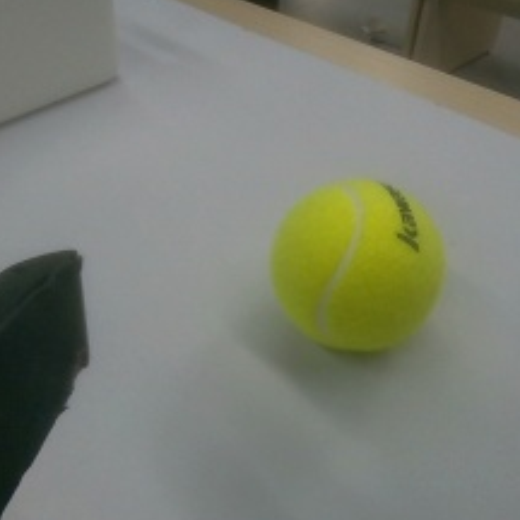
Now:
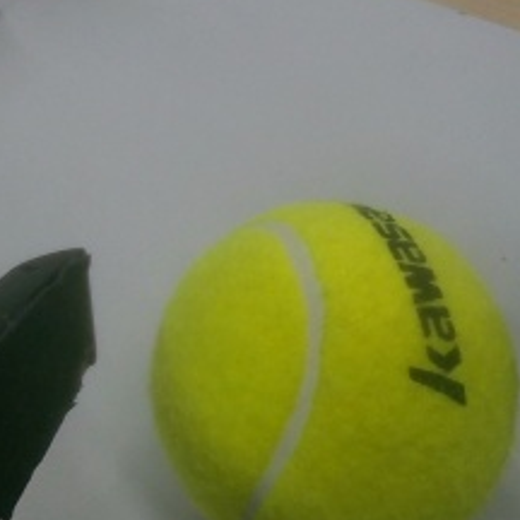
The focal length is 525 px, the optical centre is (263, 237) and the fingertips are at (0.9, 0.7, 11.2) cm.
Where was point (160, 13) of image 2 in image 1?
[233, 89]
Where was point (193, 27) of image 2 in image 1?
[257, 100]
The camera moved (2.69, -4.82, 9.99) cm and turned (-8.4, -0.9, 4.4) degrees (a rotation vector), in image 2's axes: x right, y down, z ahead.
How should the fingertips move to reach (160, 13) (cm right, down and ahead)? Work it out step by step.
Match in image 1: (233, 89)
Lens distortion: small
Corrected for the turn = (233, 89) rotated by (8.4, 0.9, -4.4) degrees = (225, 5)
Disparity in x = 225 - 160 = 65 px
Pixels from centre = 225 - 263 = -38 px
Depth = (focal length * move right - pixels from centre * move ahead) / disparity = (525 * 2.69 - (-38) * 9.99) / 65 = (1412.25 - (-379.62)) / 65 = 1791.87 / 65 = 27.6 cm
Right of the camera = (x - centre x) * depth / focal length = (160 - 263) * 27.6 / 525 = -5.4 cm
Down from the camera = (y - centre y) * depth / focal length = (13 - 237) * 27.6 / 525 = -11.8 cm
Offset = (right, down, depth) - fingertips = (-5.4, -11.8, 27.6) - (0.9, 0.7, 11.2) = (-6.3, -12.5, 16.4) cm
Would closing now pinch that exact spot? no
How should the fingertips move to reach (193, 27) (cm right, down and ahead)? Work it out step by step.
Match in image 1: (257, 100)
Lens distortion: small
Corrected for the turn = (257, 100) rotated by (8.4, 0.9, -4.4) degrees = (251, 15)
Disparity in x = 251 - 193 = 58 px
Pixels from centre = 251 - 263 = -12 px
Depth = (focal length * move right - pixels from centre * move ahead) / disparity = (525 * 2.69 - (-12) * 9.99) / 58 = (1412.25 - (-119.88)) / 58 = 1532.13 / 58 = 26.4 cm
Right of the camera = (x - centre x) * depth / focal length = (193 - 263) * 26.4 / 525 = -3.5 cm
Down from the camera = (y - centre y) * depth / focal length = (27 - 237) * 26.4 / 525 = -10.6 cm
Offset = (right, down, depth) - fingertips = (-3.5, -10.6, 26.4) - (0.9, 0.7, 11.2) = (-4.4, -11.3, 15.2) cm
Would closing now pinch that exact spot? no
